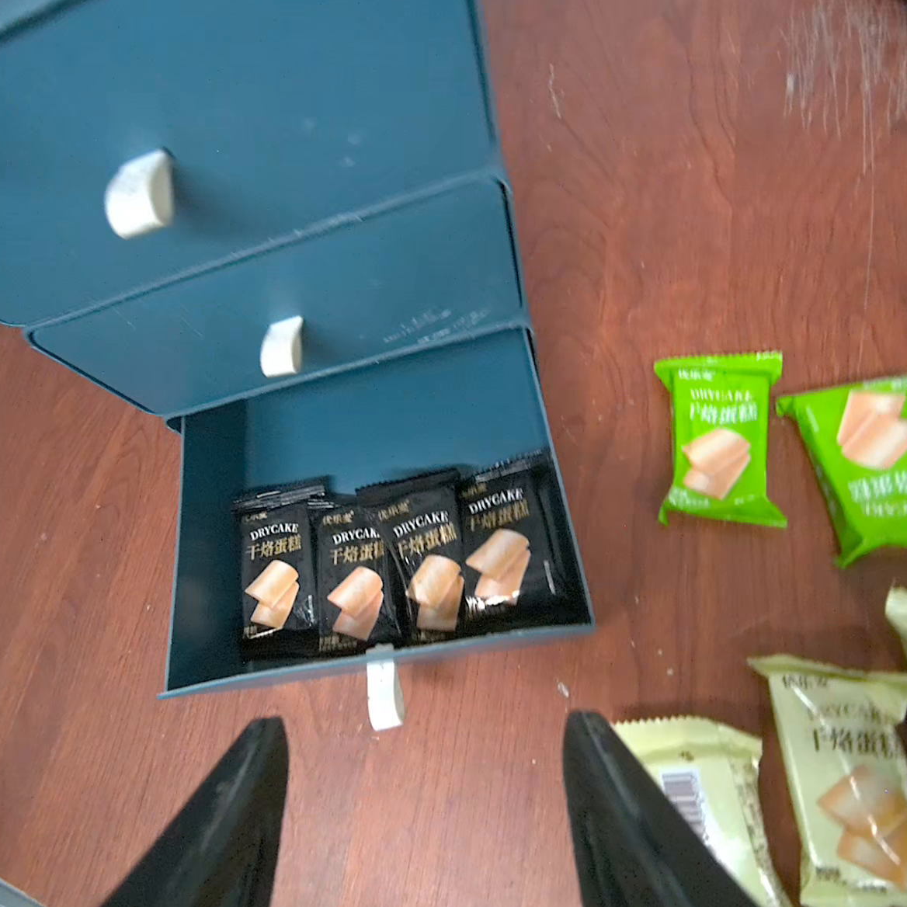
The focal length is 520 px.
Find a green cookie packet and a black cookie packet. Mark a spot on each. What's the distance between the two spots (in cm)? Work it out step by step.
Green cookie packet: at (720, 385), depth ≈ 24.4 cm
Black cookie packet: at (415, 505), depth ≈ 25.5 cm
Difference across the image ≈ 15.3 cm
Depth difference = 25.5 - 24.4 = 1.1 cm
Total distance = sqrt(difference across the image^2 + depth difference^2) = sqrt(15.3^2 + 1.1^2) = 15.3 cm
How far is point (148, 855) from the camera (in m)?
0.06
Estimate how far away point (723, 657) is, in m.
0.22
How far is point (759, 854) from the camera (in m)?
0.18
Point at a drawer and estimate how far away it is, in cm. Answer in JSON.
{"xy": [399, 281], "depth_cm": 19.4}
